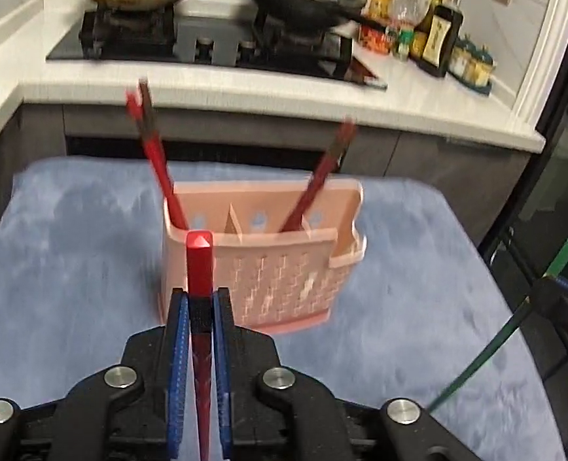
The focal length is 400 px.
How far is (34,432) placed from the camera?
0.061 meters

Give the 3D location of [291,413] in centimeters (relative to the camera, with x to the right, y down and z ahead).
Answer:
(0.3, 3.6, 7.3)

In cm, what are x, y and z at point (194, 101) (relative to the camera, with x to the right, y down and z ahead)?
(-15.9, -23.4, 69.0)

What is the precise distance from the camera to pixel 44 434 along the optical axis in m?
0.061

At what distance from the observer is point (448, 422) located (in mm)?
380

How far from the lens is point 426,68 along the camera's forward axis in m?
1.103

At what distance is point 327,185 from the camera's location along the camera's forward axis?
1.246ft

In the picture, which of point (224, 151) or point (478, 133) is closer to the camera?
point (224, 151)

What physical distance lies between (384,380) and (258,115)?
539 millimetres

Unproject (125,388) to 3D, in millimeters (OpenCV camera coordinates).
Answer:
(-31, 33, 73)

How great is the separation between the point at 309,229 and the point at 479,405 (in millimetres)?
295

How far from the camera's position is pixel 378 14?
1165mm

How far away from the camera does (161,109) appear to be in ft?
2.277

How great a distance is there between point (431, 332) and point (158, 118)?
0.587 meters

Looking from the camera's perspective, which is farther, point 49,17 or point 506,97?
point 506,97

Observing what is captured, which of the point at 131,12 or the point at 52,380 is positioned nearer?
the point at 52,380

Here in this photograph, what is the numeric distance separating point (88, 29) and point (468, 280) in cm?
89.8

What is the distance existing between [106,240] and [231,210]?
186 mm

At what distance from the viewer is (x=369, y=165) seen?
0.909 meters

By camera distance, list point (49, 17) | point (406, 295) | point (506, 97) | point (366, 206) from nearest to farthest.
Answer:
point (406, 295)
point (366, 206)
point (49, 17)
point (506, 97)

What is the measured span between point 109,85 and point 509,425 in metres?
0.796

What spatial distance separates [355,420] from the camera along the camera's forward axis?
0.077 metres

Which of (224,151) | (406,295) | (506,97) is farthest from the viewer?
(506,97)
